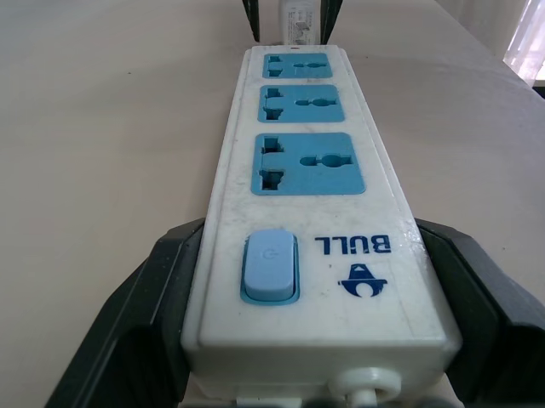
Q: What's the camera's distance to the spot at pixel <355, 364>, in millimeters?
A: roughly 67 millimeters
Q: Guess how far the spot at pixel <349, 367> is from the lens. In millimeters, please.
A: roughly 68 millimeters
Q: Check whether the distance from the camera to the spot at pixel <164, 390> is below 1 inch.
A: no
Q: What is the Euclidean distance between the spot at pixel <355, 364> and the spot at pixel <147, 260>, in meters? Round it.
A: roughly 0.05 meters
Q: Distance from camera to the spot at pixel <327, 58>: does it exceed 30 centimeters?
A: no
